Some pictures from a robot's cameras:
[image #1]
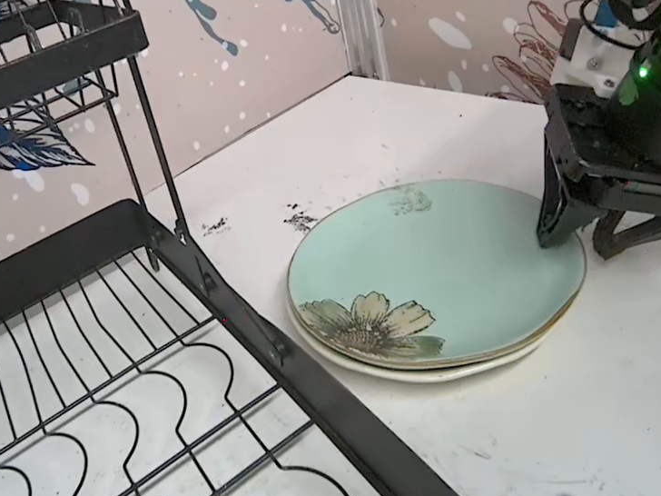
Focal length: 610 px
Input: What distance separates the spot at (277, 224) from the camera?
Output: 592 millimeters.
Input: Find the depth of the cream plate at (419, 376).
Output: 392 millimeters.
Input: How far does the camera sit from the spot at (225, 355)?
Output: 427 millimeters.
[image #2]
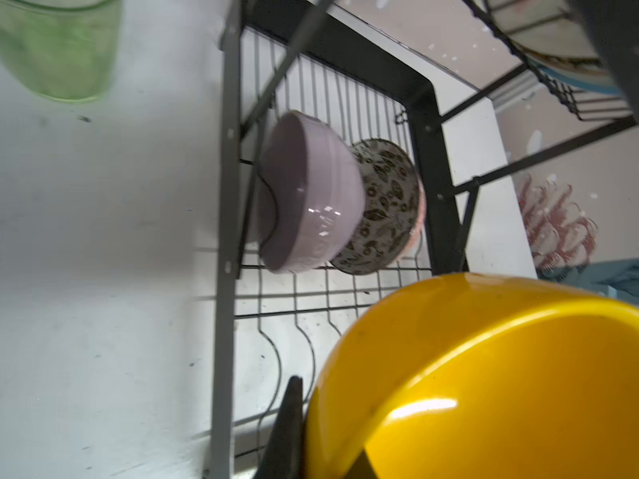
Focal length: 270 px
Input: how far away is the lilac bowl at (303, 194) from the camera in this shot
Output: 157 millimeters.
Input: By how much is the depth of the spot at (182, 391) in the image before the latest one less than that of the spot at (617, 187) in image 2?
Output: 139 millimeters.
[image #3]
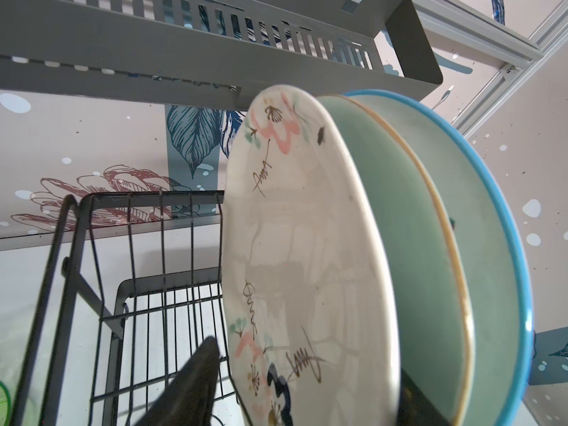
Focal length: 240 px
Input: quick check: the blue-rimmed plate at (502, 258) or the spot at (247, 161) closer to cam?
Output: The blue-rimmed plate at (502, 258).
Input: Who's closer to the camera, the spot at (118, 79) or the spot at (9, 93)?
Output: The spot at (118, 79).
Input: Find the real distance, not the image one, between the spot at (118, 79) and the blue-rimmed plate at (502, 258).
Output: 218 millimeters.
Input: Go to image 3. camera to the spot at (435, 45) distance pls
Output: 402 millimeters.
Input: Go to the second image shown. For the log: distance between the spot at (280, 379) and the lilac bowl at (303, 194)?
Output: 164 millimeters.
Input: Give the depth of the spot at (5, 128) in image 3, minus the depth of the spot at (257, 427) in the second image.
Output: 67 millimeters.
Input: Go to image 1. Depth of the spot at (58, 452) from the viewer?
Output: 389 millimeters.
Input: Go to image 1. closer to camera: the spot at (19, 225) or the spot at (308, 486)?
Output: The spot at (308, 486).
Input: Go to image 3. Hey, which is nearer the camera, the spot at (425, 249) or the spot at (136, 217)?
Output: The spot at (425, 249).
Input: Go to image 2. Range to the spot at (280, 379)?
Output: 239 millimeters.
